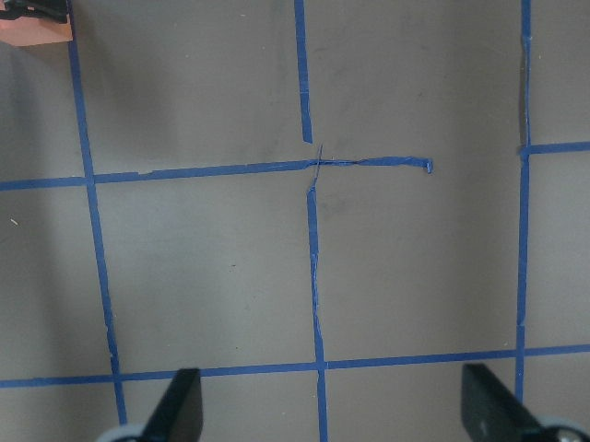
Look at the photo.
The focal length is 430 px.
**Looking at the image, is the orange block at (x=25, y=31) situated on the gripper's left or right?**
left

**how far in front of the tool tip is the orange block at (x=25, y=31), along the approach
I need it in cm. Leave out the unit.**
27.1

